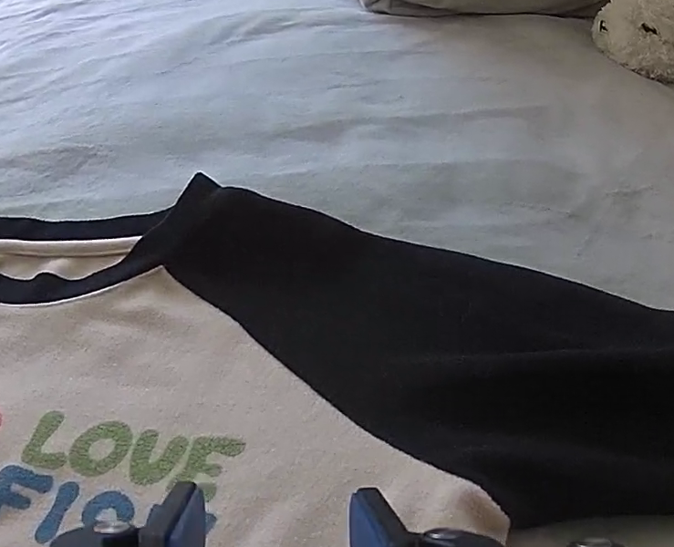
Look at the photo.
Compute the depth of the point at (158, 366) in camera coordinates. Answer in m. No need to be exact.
0.25 metres
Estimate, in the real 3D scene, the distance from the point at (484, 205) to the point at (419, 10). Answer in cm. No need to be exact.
33 centimetres
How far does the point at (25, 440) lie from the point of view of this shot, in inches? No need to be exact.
9 inches
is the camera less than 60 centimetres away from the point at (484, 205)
yes
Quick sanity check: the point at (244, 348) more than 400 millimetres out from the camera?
no
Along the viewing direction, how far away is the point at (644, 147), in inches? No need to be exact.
15 inches
